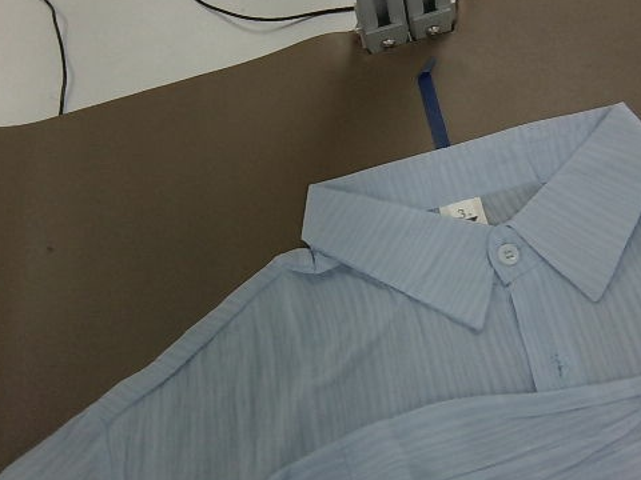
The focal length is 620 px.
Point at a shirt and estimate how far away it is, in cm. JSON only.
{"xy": [617, 263], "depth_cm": 34.4}
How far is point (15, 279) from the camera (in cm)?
41.8
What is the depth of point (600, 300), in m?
0.336
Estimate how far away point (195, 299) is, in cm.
38.5
